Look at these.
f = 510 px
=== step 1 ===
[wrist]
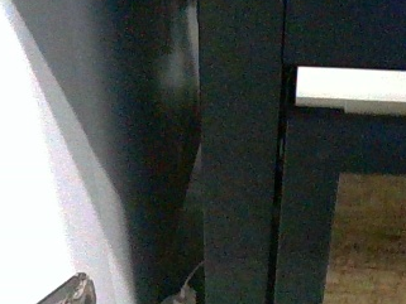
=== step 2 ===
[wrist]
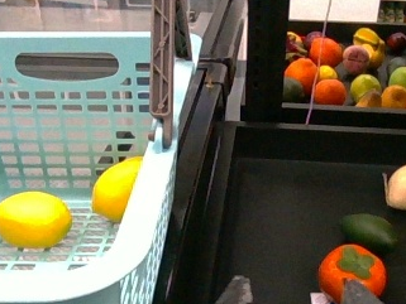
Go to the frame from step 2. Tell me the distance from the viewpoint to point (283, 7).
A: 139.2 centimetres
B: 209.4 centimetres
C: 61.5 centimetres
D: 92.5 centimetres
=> D: 92.5 centimetres
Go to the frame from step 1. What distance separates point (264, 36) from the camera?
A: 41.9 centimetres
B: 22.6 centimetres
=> B: 22.6 centimetres
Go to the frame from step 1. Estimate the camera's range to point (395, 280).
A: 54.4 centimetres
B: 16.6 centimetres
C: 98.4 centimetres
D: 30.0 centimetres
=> D: 30.0 centimetres
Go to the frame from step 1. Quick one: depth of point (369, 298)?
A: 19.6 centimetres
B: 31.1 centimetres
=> B: 31.1 centimetres
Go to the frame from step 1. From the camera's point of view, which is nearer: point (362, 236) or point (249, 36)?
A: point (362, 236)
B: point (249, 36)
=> B: point (249, 36)
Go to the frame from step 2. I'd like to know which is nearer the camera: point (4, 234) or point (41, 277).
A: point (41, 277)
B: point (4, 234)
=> A: point (41, 277)
